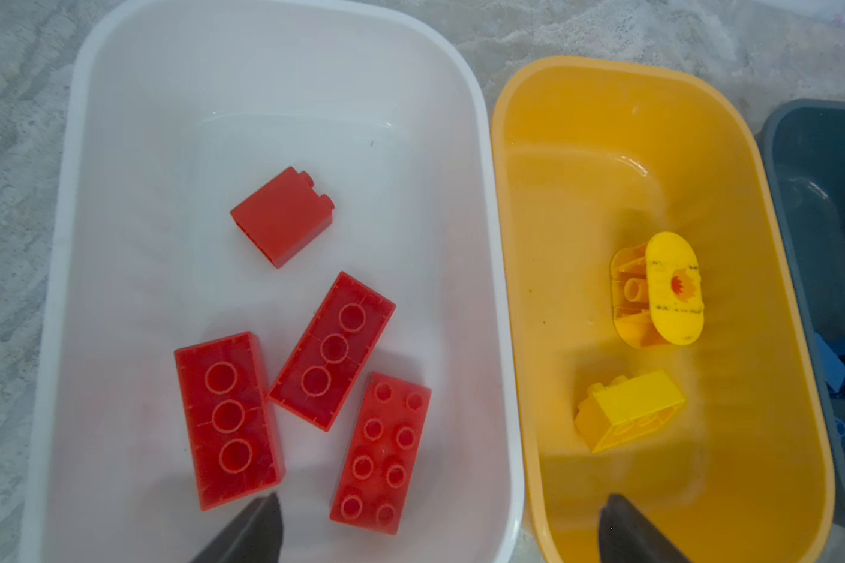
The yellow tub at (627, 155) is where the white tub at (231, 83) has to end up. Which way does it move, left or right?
Right.

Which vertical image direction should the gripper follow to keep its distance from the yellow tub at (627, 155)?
Down.

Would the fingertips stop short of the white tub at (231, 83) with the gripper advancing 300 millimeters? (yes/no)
No.

